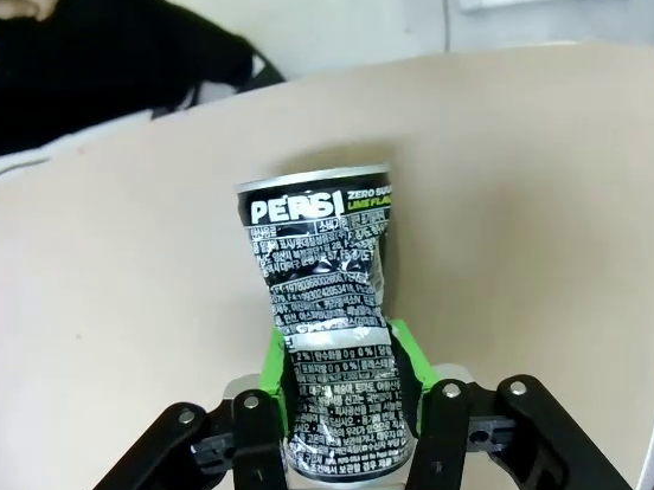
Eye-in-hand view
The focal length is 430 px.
Depth reading at the dented dark can @ (320, 298)? Use a full sentence. In camera coordinates, the dented dark can @ (320, 298) has a depth of 13.1 cm.
I need to know: is the spot at (120, 213) nearer the camera than the spot at (406, 28) is? Answer yes or no. Yes
the camera and the spot at (273, 130) more than 29 cm apart? Answer yes or no. No
Give me the depth of the spot at (244, 358). Use a full sentence. The camera sees the spot at (244, 358) at a depth of 19.4 cm.
distance the spot at (406, 28) and the dented dark can @ (320, 298)
Use a full sentence. The Euclidean distance from the spot at (406, 28) to the dented dark can @ (320, 298) measures 95.2 cm.
Estimate the camera's range to the spot at (497, 326). Use a full sentence. The spot at (497, 326) has a depth from the camera of 16.9 cm.
Does the spot at (276, 488) lie farther from the camera than the spot at (319, 21)? Answer yes or no. No
